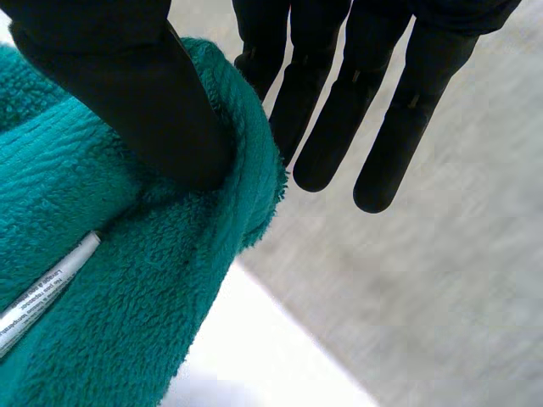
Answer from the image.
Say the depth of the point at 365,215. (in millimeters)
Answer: Approx. 551 millimeters.
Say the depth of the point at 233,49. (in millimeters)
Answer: Approx. 641 millimeters.
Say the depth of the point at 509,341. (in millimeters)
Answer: Approx. 472 millimeters.
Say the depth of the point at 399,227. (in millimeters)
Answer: Approx. 529 millimeters.
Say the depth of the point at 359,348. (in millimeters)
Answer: Approx. 561 millimeters.
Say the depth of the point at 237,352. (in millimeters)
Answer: Approx. 442 millimeters.
